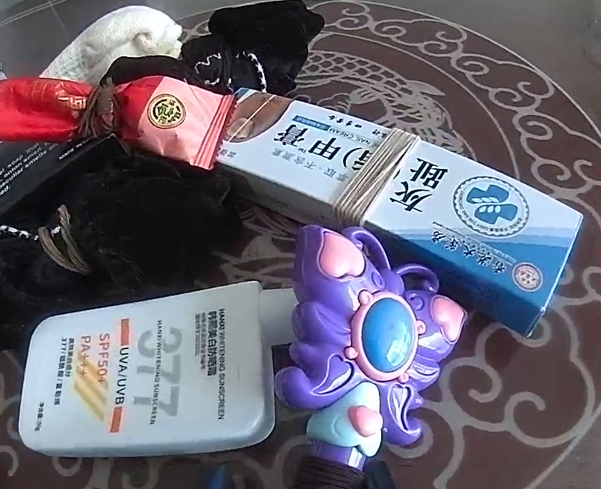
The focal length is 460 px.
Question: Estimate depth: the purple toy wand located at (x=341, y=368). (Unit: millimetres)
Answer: 108 millimetres.

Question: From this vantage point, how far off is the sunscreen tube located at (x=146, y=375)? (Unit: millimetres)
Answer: 129 millimetres.

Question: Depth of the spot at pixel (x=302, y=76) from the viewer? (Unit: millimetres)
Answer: 231 millimetres.

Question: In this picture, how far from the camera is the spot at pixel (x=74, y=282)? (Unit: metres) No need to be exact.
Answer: 0.15 metres.

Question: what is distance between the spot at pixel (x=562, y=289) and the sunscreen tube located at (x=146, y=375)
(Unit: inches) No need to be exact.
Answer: 6 inches.

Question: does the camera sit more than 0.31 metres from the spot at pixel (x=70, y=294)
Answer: No.

